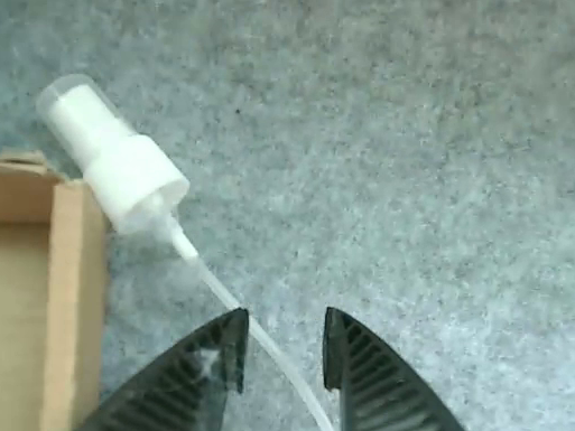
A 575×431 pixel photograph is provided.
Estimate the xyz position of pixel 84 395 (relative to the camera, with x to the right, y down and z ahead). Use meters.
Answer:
(-0.044, 0.039, 0.110)

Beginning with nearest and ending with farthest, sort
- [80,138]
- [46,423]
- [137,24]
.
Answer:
[46,423] < [80,138] < [137,24]

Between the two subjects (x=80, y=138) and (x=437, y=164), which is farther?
(x=437, y=164)

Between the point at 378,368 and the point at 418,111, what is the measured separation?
0.331ft

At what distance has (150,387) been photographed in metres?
0.093

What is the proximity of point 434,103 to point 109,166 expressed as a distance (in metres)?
0.108

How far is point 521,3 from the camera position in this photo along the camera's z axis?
18.9 centimetres

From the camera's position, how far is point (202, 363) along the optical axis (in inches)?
3.97

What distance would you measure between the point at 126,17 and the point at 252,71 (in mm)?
43

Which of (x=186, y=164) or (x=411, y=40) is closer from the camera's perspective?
(x=186, y=164)

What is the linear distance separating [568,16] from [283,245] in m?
0.140

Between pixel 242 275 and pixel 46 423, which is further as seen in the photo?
pixel 242 275

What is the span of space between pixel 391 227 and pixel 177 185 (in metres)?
0.069

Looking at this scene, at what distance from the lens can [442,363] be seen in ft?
0.509

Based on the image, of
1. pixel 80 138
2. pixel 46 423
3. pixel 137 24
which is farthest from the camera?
pixel 137 24

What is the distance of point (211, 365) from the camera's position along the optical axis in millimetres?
101

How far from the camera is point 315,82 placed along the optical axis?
0.169 meters

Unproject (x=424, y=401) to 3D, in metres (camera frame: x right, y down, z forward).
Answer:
(0.025, 0.035, 0.093)

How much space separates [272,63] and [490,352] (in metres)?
0.117

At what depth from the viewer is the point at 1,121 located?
0.150 metres

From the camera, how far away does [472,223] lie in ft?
0.549

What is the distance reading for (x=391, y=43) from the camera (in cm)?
17.7

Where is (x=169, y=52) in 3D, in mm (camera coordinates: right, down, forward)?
(-37, -52, 164)
